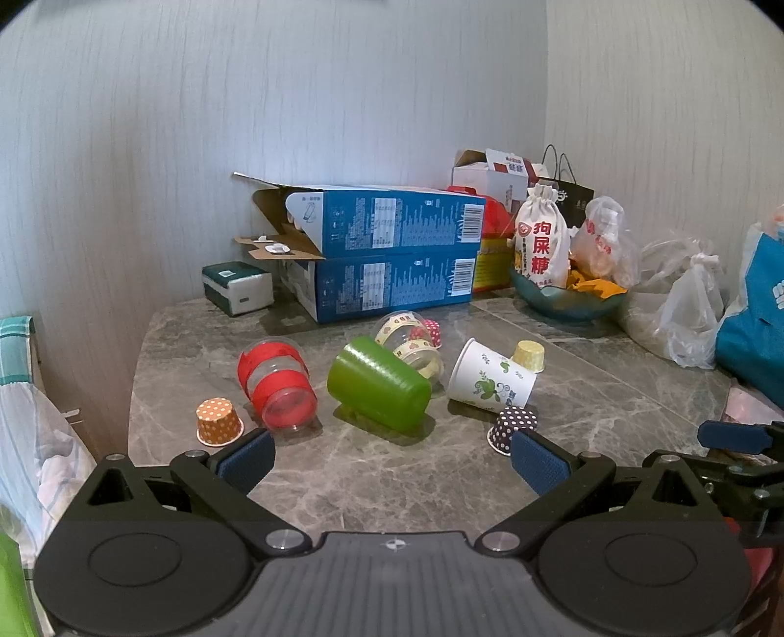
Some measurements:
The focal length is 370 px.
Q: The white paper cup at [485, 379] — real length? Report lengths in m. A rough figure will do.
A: End to end, the white paper cup at [485, 379] spans about 0.08 m.
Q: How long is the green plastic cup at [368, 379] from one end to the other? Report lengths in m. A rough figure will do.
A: The true length of the green plastic cup at [368, 379], not its pixel size, is 0.10 m.
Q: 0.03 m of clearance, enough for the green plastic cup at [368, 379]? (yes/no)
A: No
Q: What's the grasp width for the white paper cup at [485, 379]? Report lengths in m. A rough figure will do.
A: To grasp the white paper cup at [485, 379], the gripper must open about 0.06 m.
